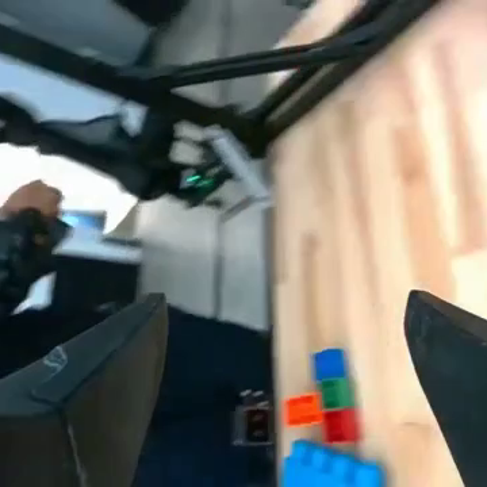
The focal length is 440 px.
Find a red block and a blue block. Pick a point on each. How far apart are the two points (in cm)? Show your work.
Red block: pixel (340, 420), depth: about 45.1 cm
Blue block: pixel (318, 467), depth: about 45.0 cm
Gap across the image: about 5.4 cm
Depth gap = 45.1 - 45.0 = 0.1 cm
Straight-line distance = sqrt(gap across the image^2 + depth gap^2) = sqrt(5.4^2 + 0.1^2) = 5.4 cm
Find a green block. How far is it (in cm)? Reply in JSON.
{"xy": [336, 392], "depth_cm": 46.3}
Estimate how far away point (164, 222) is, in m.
3.660
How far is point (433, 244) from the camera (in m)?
0.422
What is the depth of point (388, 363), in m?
0.438
